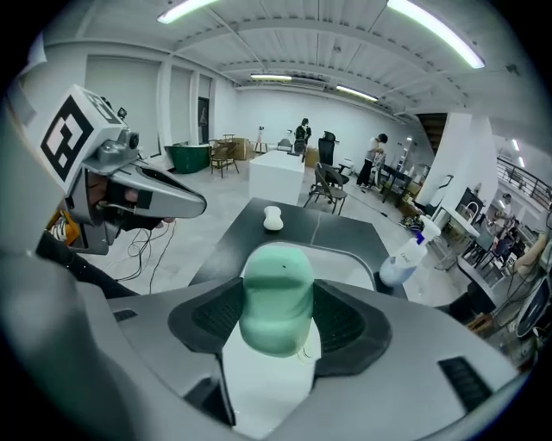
larger camera distance point (x=341, y=278) or the green soap at (x=276, y=294) = Point (x=341, y=278)
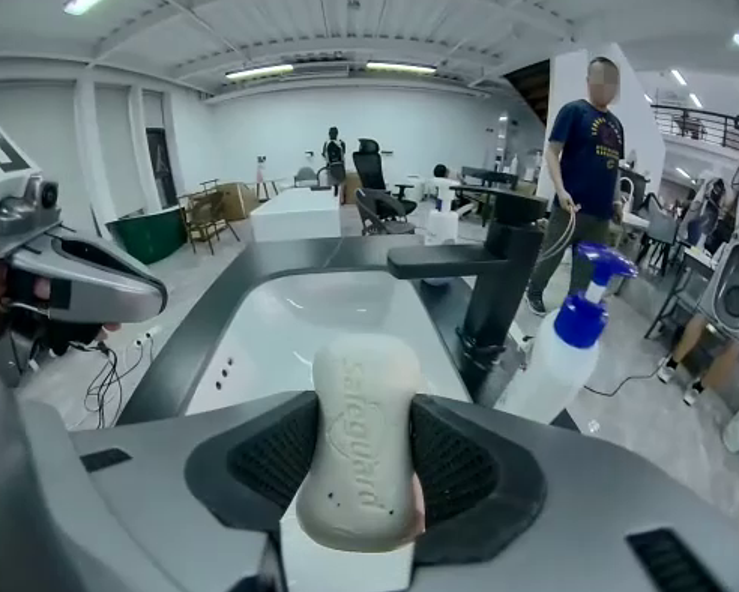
larger camera distance the white sink basin at (x=289, y=328) or point (x=358, y=166) = Point (x=358, y=166)
